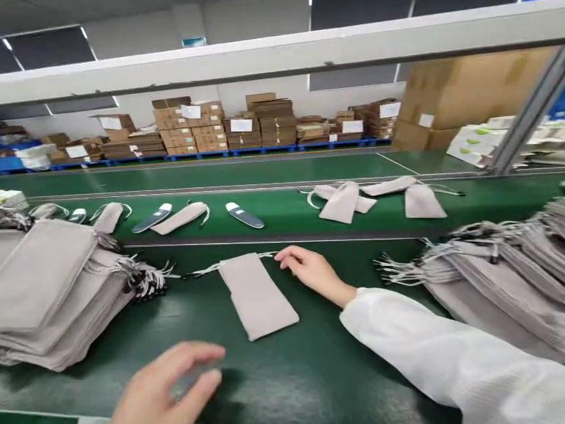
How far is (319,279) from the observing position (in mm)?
420

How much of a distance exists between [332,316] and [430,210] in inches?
18.38

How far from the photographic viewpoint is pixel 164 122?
296.8 centimetres

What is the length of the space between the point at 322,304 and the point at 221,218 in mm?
379

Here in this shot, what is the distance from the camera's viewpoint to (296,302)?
0.424 metres

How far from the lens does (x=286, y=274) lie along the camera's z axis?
1.577 feet

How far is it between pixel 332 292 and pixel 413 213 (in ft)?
1.363

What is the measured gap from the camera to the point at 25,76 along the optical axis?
0.863 ft

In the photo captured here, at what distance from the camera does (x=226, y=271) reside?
482 mm

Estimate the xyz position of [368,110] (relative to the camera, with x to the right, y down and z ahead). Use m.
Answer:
(1.466, -2.362, 4.149)

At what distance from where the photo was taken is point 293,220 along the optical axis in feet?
2.123

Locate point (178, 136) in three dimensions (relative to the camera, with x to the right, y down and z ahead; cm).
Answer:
(-155.8, -150.9, 313.5)

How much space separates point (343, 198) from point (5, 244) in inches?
28.57

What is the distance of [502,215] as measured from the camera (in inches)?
28.86

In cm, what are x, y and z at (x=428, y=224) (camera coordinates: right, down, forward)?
(36.1, 3.6, 67.4)

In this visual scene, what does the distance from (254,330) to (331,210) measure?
419 mm

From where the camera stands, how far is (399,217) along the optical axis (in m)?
0.696
